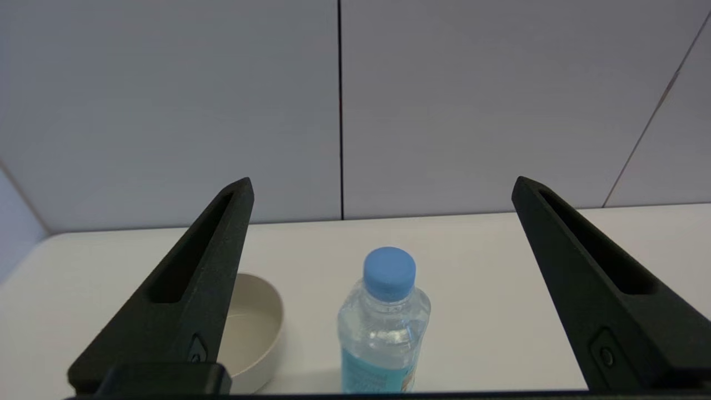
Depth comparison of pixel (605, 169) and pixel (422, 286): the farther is pixel (605, 169).
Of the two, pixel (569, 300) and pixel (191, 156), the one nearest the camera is pixel (569, 300).
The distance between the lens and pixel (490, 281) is 0.45 meters.
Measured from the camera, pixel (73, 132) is 0.42 meters away.
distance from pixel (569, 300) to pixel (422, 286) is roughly 0.36 meters
